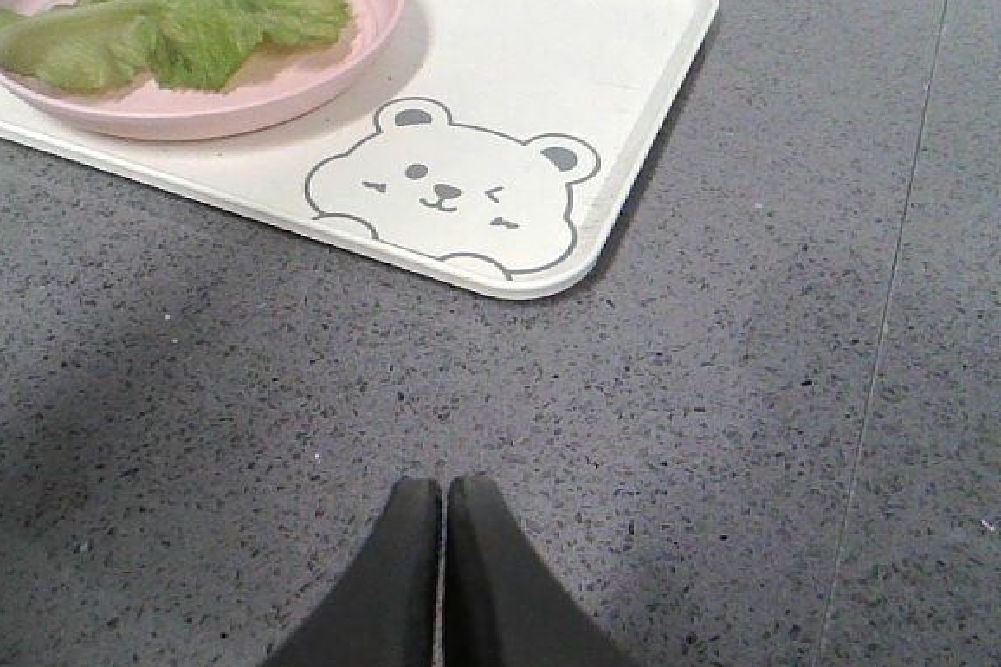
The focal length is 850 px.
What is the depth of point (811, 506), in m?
0.254
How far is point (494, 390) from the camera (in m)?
0.283
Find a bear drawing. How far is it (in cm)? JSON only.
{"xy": [433, 186], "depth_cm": 35.4}
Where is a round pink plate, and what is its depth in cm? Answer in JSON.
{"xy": [276, 87], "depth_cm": 39.5}
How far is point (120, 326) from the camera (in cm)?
30.2
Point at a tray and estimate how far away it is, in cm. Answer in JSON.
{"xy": [475, 165], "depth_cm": 36.2}
